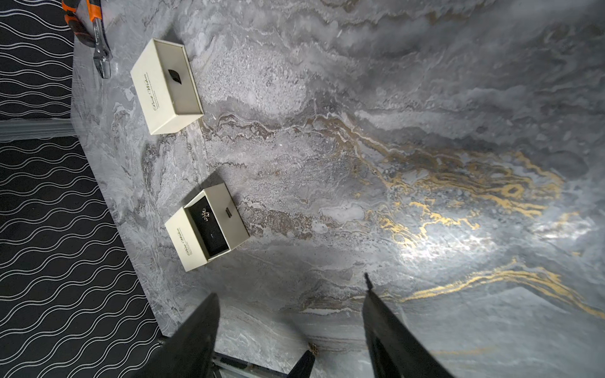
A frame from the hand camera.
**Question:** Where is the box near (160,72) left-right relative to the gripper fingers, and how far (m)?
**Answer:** 0.148 m to the left

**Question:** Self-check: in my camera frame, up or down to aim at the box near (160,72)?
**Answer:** up

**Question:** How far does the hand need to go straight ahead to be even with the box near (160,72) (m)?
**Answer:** about 0.196 m

